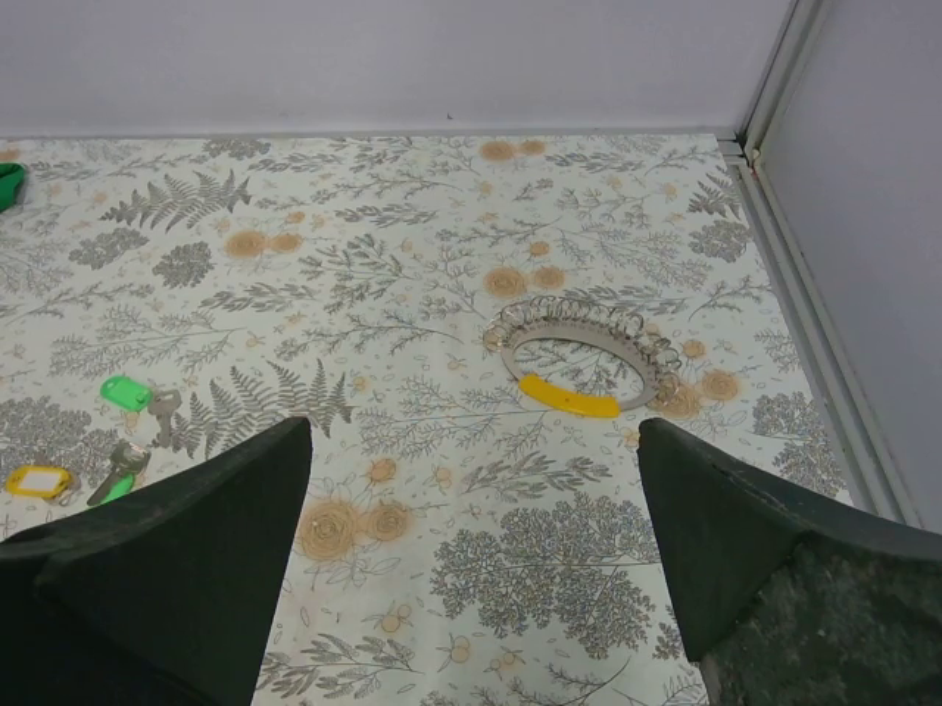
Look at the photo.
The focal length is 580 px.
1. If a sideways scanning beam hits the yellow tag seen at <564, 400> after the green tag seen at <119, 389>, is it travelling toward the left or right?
right
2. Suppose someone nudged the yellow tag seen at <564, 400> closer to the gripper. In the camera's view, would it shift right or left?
left
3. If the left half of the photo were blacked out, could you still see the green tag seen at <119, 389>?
no
